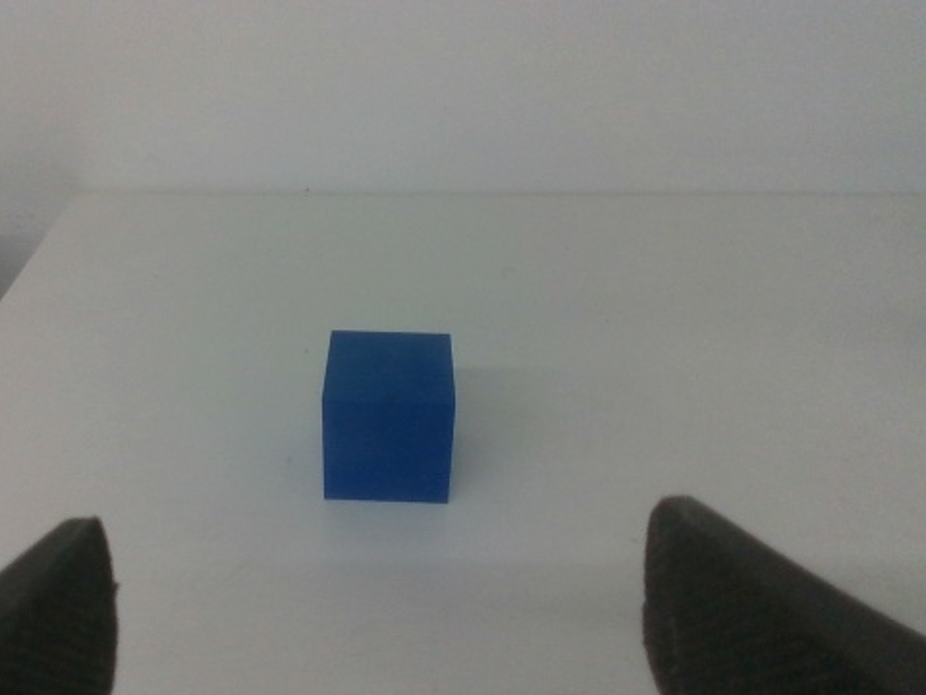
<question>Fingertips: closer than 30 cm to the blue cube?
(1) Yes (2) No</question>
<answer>(1) Yes</answer>
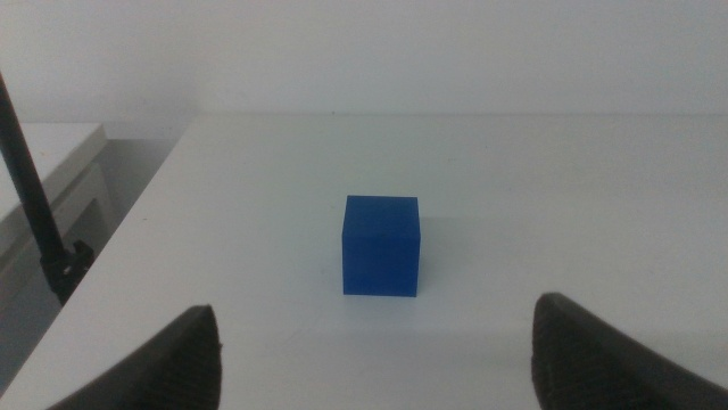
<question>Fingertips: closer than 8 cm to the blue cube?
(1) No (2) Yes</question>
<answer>(1) No</answer>
